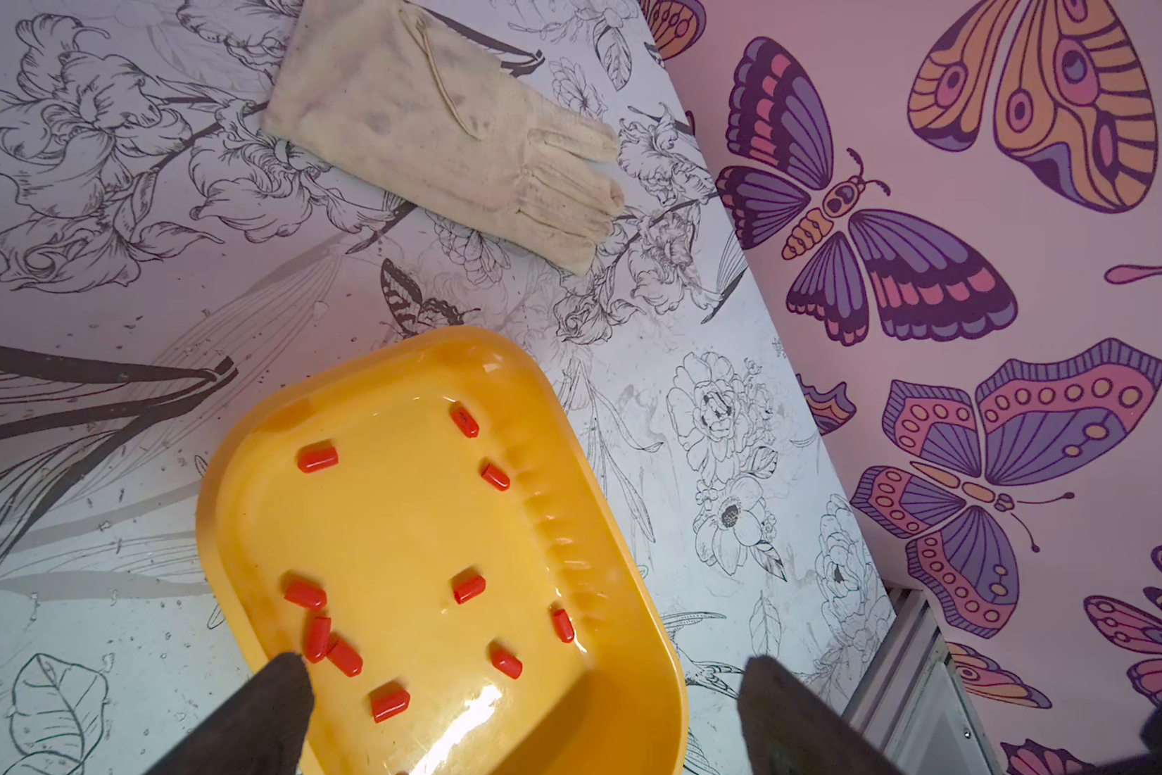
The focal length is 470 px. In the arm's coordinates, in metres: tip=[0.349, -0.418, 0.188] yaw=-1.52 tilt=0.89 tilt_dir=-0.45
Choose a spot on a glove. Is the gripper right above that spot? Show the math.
Glove: at (392, 98)
Where the gripper would land: (353, 610)
Error right in the image ≈ -0.006 m (as if seen from straight overhead; perspective puts the point's pixel right of the landing spot)
Error up in the image ≈ 0.293 m
Image right, in the arm's axes = (cos(yaw), sin(yaw)) = (cos(-1.52), sin(-1.52)) = (0.051, -0.999)
Image up, in the arm's axes = (-sin(yaw), cos(yaw)) = (0.999, 0.051)
Move = error right * image right + error up * image up = -0.006 * (0.051, -0.999) + 0.293 * (0.999, 0.051) = (0.292, 0.021) m
Target = tip + move = (0.349, -0.418) + (0.292, 0.021) = (0.641, -0.397) m
Length of the move = sqrt(0.292^2 + 0.021^2) = 0.293 m
Lined up (within 0.02 m)? 0.293 >= 0.02, so no
